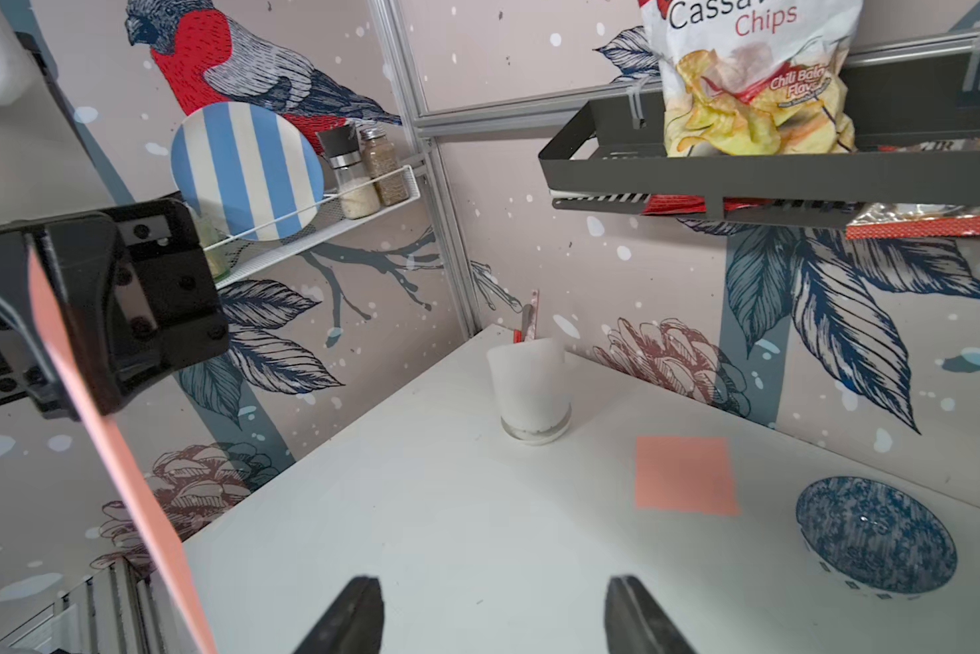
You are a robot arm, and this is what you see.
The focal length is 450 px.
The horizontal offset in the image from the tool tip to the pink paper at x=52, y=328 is 13.3 cm left.
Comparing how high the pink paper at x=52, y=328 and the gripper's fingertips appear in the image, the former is higher.
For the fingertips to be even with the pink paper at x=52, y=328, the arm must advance 5.8 cm.
